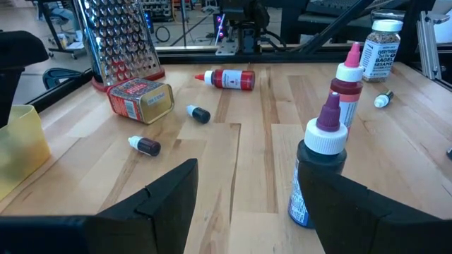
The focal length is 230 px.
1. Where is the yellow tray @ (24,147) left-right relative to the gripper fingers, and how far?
left by 0.244m
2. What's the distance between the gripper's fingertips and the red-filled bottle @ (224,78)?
0.343m
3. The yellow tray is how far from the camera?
0.259m
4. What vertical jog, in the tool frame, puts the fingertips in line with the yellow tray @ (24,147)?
down by 0.052m
